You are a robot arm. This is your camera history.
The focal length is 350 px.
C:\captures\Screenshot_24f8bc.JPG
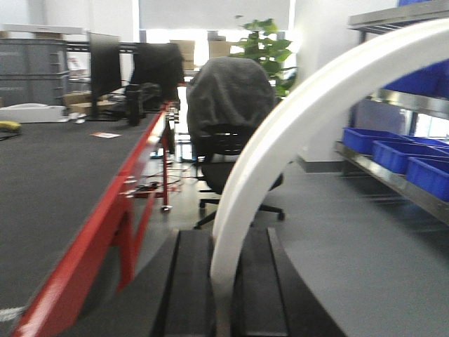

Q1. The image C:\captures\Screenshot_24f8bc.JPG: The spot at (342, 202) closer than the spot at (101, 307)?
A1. no

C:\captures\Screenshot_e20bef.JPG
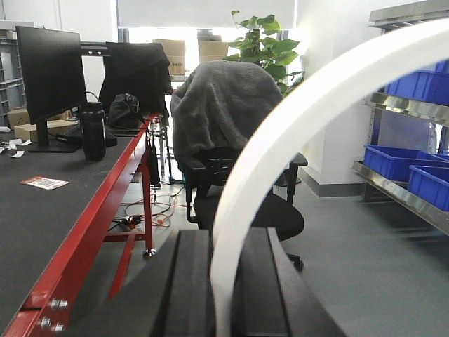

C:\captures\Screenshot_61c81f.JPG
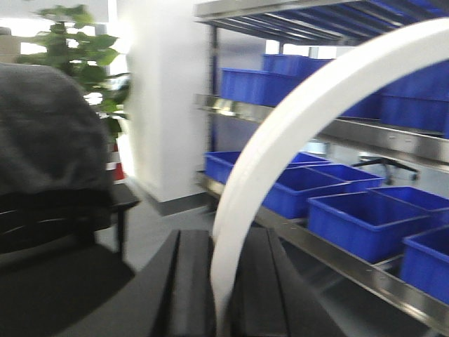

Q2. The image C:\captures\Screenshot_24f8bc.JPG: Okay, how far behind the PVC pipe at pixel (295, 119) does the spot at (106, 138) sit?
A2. The additional distance from the camera to the spot at (106, 138), beyond the PVC pipe at pixel (295, 119), is 1.448 m.

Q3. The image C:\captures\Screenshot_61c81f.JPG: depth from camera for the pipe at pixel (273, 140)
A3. The pipe at pixel (273, 140) lies at roughly 0.085 m from the camera.

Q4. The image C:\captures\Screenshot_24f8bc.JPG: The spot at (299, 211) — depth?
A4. The spot at (299, 211) sits 2.498 m from the camera.

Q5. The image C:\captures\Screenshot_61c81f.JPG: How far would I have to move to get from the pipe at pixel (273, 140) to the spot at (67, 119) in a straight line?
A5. The straight-line distance between the pipe at pixel (273, 140) and the spot at (67, 119) is 1.061 m.

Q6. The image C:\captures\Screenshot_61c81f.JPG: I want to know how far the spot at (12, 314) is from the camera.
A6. Seen from the camera, the spot at (12, 314) lies at a depth of 0.889 m.

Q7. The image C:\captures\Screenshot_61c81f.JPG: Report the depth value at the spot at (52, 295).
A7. The distance from the camera to the spot at (52, 295) is 1.016 m.

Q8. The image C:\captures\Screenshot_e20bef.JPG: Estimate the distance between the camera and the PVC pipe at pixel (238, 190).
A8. Seen from the camera, the PVC pipe at pixel (238, 190) lies at a depth of 0.084 m.

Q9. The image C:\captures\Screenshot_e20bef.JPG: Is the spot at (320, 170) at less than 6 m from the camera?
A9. yes

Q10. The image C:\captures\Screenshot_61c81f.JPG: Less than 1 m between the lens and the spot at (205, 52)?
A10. no

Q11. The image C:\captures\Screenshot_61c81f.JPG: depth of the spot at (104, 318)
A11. In camera coordinates, the spot at (104, 318) has a depth of 0.067 m.

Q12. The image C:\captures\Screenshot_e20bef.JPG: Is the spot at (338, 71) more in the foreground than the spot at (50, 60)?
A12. yes

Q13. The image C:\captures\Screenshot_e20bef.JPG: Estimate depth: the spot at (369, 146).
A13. The depth at the spot at (369, 146) is 2.583 m.

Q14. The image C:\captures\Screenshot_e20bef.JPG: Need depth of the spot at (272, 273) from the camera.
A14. In camera coordinates, the spot at (272, 273) has a depth of 0.084 m.

